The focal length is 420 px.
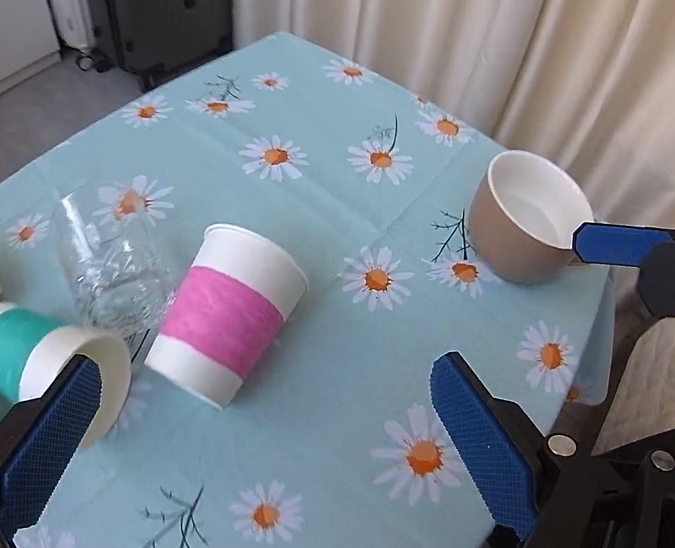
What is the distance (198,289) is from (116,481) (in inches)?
5.23

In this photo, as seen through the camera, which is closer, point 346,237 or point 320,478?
point 320,478

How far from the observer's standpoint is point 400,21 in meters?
0.87

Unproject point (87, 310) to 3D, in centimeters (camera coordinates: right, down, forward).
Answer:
(-14.5, 2.4, 21.3)

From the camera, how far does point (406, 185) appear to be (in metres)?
0.37

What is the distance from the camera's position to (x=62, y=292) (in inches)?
10.32

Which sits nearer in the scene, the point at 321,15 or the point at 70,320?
the point at 70,320

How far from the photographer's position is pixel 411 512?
0.23 m

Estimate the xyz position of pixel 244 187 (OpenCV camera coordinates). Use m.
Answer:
(-0.078, -0.073, 0.342)

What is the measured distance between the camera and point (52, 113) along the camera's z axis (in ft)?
3.14

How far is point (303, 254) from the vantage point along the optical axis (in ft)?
1.03

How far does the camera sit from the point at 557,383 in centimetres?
28.6

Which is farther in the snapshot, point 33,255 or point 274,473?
point 33,255

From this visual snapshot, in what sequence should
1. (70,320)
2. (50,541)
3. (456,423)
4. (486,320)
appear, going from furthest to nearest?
(486,320), (70,320), (50,541), (456,423)

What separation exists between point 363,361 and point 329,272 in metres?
0.07

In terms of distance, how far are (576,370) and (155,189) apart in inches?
15.21

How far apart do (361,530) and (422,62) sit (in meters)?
1.00

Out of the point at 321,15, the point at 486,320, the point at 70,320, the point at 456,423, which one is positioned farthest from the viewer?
the point at 321,15

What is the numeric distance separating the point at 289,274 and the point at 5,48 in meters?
1.46

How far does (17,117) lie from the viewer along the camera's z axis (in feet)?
3.06

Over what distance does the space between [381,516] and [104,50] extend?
1367 millimetres

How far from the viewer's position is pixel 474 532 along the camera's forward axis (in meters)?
0.22

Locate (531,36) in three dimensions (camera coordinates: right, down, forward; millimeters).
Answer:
(416, -460, 676)
